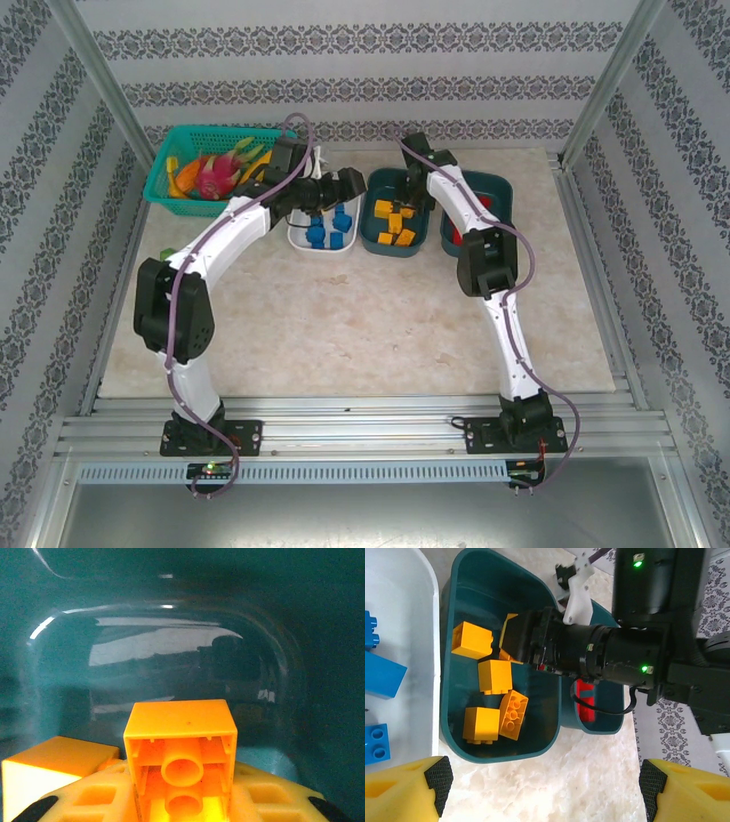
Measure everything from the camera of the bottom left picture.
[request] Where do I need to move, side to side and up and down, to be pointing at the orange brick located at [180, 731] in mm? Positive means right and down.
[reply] (-1, -33)
